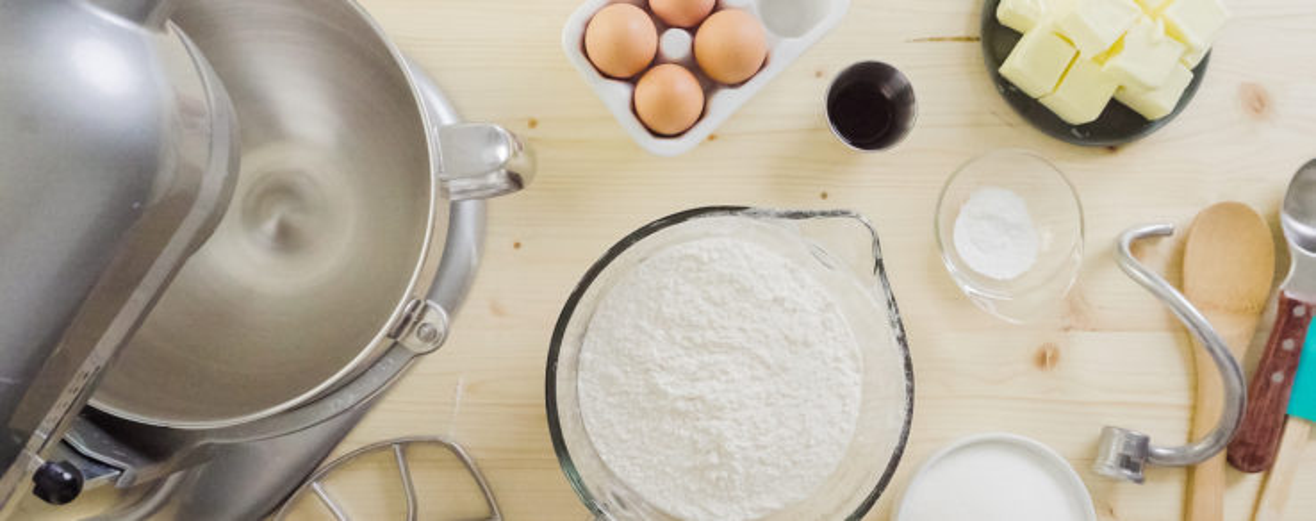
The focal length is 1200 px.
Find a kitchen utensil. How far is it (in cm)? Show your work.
Location: (1138, 445)
Opposite edges: (1168, 464), (1174, 227)
Span in the image = sqrt((1174 - 1168)^2 + (464 - 227)^2) = 237 px
Actual span ≈ 13.7 cm
Depth = focal length * actual span / span in the image = 1200 * 13.7 / 237 = 69.4 cm
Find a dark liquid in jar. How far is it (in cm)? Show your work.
Location: (871, 106)
Opposite edges: (830, 90), (913, 122)
Span in the image = sqrt((913 - 830)^2 + (122 - 90)^2) = 89 px
Actual span ≈ 5.3 cm
Depth = focal length * actual span / span in the image = 1200 * 5.3 / 89 = 71.5 cm
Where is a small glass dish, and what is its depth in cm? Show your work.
Location: (1047, 225)
Opposite edges: (1003, 150), (1031, 320)
Span in the image = sqrt((1031 - 1003)^2 + (320 - 150)^2) = 172 px
Actual span ≈ 10.2 cm
Depth = focal length * actual span / span in the image = 1200 * 10.2 / 172 = 71.2 cm
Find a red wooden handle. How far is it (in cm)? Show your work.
Location: (1272, 389)
Opposite edges: (1247, 471), (1299, 300)
Span in the image = sqrt((1299 - 1247)^2 + (471 - 300)^2) = 179 px
Actual span ≈ 10.6 cm
Depth = focal length * actual span / span in the image = 1200 * 10.6 / 179 = 71.1 cm
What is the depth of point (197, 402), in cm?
63.9
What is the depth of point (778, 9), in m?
0.69
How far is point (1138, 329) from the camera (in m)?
0.71
